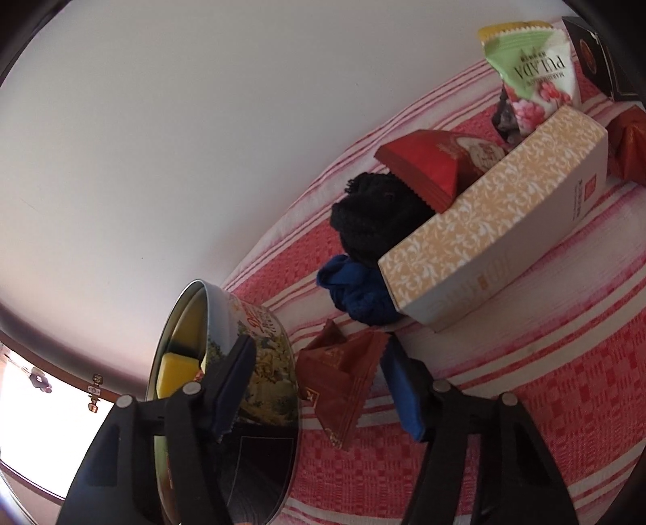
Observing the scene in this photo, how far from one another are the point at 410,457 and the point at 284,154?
0.882 feet

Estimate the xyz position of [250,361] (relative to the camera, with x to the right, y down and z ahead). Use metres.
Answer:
(-0.031, 0.040, 0.109)

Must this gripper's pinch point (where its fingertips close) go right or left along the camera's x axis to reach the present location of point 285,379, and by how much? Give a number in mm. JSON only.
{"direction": "left", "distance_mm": 20}

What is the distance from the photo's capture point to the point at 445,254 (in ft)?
0.24

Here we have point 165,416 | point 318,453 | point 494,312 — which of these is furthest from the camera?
point 318,453

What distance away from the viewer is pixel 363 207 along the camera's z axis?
10.6 cm

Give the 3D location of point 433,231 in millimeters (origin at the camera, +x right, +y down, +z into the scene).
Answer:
(42, -16, 81)

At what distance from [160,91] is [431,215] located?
262mm

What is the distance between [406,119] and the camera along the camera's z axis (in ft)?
0.61

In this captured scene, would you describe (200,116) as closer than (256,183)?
Yes

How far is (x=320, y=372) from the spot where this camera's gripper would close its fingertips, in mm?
29

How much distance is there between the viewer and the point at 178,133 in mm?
195

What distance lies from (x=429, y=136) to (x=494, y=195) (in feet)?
0.15

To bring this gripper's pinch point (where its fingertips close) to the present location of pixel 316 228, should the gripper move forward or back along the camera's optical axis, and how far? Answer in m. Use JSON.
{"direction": "forward", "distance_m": 0.096}

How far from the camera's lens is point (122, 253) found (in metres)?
0.30

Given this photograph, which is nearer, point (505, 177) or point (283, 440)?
point (505, 177)

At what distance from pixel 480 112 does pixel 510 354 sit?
17.0 centimetres

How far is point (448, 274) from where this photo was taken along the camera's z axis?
0.237 ft

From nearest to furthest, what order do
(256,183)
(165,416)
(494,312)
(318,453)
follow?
(165,416) → (494,312) → (318,453) → (256,183)

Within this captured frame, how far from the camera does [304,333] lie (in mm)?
176

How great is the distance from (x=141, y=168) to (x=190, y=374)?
263mm

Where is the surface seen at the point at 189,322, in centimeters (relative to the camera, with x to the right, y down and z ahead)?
(-16.7, 6.2, 29.3)

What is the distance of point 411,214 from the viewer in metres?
0.09

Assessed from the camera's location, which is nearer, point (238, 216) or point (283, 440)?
point (283, 440)

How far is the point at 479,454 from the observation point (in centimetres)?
6.3

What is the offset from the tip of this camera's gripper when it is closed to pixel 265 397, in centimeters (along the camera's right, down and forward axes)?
(-3.0, 3.8, 0.3)

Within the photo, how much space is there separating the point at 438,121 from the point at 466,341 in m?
0.17
